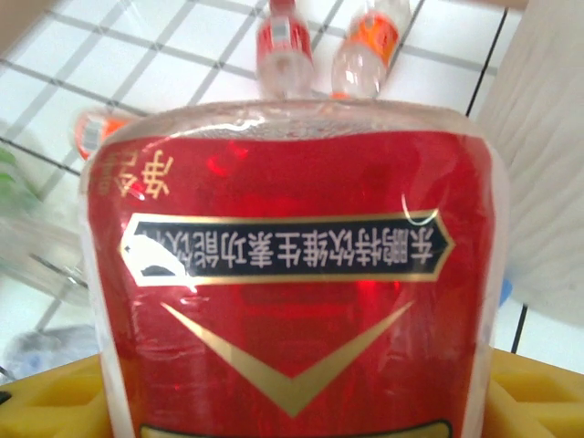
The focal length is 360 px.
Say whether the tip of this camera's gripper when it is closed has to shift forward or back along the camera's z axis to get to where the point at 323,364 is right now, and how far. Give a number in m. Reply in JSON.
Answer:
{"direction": "back", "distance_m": 0.038}

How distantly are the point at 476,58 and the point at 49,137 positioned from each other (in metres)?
0.52

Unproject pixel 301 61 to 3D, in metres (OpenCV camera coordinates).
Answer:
(0.010, -0.170, 0.379)

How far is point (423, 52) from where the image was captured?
423 millimetres

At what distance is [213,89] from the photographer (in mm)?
438

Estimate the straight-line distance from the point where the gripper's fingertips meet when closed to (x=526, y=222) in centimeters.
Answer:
20.1

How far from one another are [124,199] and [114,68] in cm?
50.5

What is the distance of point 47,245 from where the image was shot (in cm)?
38.1

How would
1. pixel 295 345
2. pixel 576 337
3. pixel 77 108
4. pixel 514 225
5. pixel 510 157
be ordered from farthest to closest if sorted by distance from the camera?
1. pixel 77 108
2. pixel 576 337
3. pixel 514 225
4. pixel 510 157
5. pixel 295 345

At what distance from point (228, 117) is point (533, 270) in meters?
0.27

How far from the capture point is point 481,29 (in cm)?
42.5

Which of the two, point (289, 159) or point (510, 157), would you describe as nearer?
point (289, 159)

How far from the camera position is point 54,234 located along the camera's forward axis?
385 millimetres

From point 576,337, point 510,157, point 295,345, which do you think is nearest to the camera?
point 295,345

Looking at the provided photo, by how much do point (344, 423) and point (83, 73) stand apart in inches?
21.98

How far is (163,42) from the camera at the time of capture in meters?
0.48

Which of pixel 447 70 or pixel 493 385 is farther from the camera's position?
pixel 447 70

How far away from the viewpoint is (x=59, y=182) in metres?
0.41

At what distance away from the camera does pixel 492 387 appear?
0.210 ft

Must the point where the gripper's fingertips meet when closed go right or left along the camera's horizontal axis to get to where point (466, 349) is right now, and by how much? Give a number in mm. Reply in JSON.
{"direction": "right", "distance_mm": 27}

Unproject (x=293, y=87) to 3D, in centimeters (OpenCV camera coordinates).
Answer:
(0.2, -14.8, 39.3)

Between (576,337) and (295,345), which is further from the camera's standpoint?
(576,337)

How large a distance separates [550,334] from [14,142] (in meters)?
0.61

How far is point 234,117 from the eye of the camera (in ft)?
0.21

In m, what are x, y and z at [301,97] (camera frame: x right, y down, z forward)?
(0.011, -0.141, 0.404)

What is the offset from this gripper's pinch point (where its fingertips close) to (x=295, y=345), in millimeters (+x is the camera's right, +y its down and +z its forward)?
(-2, -16, -38)
